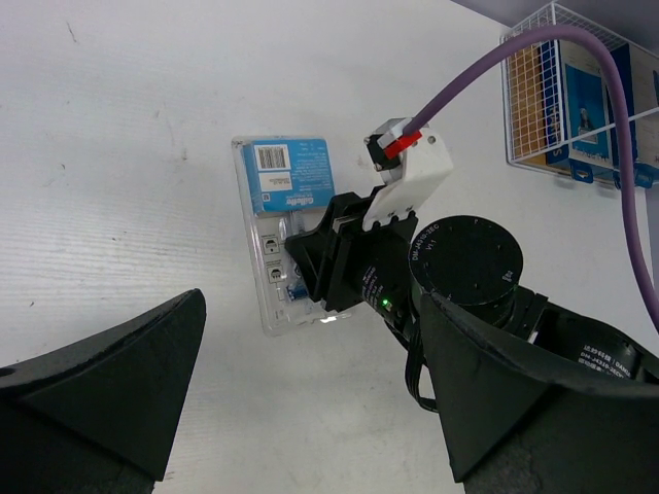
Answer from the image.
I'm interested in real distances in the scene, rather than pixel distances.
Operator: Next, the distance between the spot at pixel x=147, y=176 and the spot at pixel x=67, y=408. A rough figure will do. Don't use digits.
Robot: Thirty-two centimetres
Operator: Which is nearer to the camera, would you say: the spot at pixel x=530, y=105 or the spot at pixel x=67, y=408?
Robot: The spot at pixel x=67, y=408
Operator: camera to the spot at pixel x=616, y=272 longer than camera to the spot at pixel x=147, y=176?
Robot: Yes
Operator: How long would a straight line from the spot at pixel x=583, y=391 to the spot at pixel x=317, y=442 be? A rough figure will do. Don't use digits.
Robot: Thirty-eight centimetres
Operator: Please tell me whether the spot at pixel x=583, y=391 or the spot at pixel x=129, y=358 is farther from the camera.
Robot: The spot at pixel x=129, y=358
